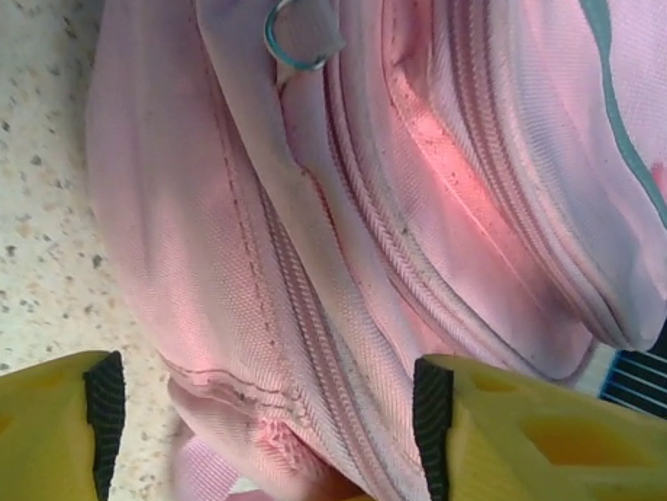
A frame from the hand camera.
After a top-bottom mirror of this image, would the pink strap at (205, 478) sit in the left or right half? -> left
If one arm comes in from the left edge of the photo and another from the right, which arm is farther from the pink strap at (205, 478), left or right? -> right
